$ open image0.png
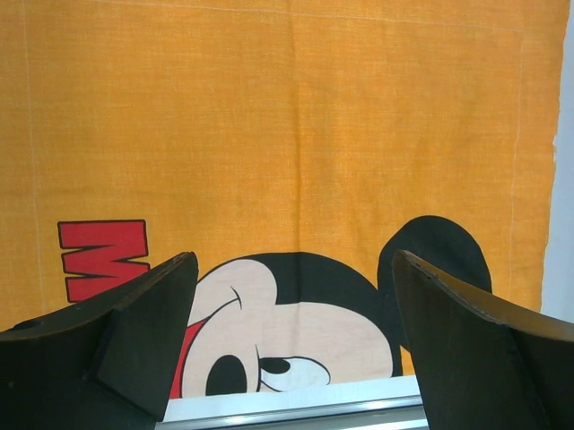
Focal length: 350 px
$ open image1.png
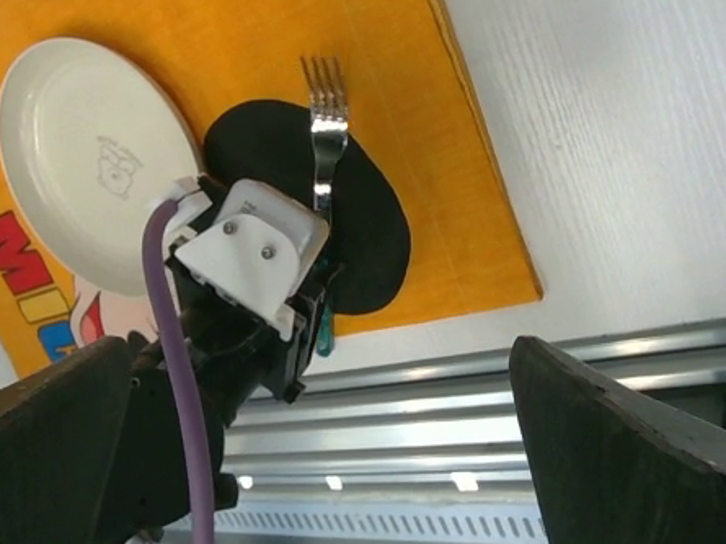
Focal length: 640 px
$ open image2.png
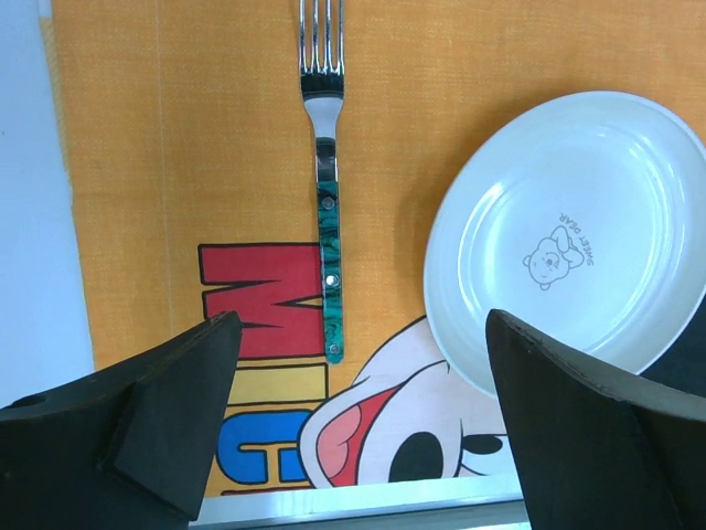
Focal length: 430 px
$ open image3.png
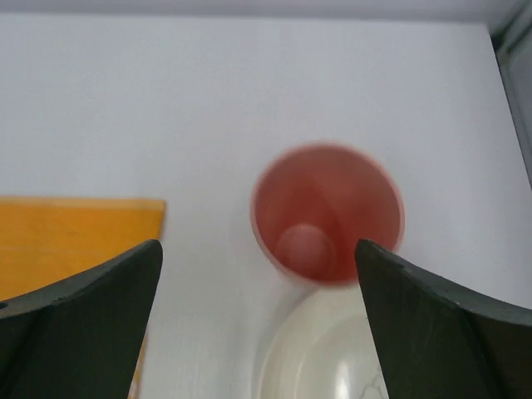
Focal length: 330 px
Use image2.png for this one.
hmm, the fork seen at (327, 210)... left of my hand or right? left
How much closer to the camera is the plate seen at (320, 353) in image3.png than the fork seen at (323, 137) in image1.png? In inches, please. 5.3
